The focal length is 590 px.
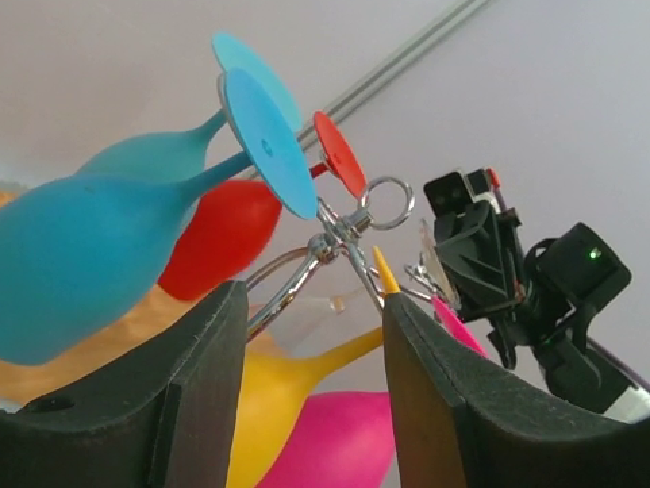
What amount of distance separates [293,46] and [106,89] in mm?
269

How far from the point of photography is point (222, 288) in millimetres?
138

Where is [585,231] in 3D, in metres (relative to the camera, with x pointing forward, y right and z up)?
(0.517, 0.230, 0.011)

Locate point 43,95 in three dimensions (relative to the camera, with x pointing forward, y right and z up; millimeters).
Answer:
(605, -298, 158)

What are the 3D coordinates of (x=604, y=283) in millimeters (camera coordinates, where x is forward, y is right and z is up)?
(510, 243, -34)

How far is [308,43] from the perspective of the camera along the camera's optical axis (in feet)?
2.665

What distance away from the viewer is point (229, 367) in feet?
0.402

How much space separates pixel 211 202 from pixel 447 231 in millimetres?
207

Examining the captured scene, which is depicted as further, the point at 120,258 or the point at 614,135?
the point at 614,135

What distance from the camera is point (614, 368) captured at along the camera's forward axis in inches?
20.46

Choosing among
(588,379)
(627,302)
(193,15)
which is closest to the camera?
(588,379)

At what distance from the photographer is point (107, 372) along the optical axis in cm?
8.9

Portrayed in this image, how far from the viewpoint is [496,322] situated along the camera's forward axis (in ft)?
1.724

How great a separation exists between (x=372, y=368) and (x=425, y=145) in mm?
376

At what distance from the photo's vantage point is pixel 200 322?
112mm

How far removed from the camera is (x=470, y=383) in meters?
0.086

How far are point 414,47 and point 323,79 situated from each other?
0.561 ft

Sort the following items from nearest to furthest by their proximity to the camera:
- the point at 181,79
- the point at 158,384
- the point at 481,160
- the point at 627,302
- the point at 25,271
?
the point at 158,384, the point at 25,271, the point at 181,79, the point at 627,302, the point at 481,160

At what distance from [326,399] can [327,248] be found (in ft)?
0.284

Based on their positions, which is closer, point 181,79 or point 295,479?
point 295,479

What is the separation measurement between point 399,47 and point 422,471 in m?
0.955

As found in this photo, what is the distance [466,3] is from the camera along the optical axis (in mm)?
943

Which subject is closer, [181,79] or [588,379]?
[588,379]
